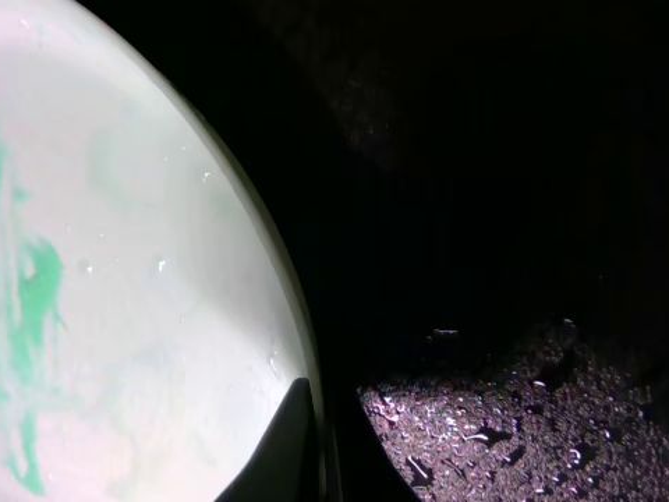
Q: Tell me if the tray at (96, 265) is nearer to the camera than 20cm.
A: yes
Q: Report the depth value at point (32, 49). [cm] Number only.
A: 9.7
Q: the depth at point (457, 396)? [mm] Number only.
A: 103
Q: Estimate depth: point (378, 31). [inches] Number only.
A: 3.4
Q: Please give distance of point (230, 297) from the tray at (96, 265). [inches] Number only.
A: 1.4
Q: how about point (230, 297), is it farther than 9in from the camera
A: no
